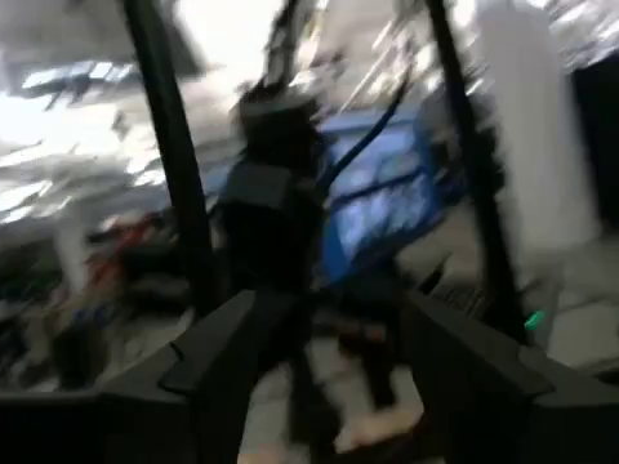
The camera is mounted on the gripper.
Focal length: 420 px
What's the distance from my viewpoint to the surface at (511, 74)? 377.3 centimetres
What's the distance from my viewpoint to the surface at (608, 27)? 387.8 centimetres
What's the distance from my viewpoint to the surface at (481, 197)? 65.2 centimetres
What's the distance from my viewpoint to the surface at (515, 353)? 7.2 centimetres
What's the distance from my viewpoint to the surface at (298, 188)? 24.6 centimetres
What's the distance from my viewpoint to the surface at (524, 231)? 406.0 centimetres
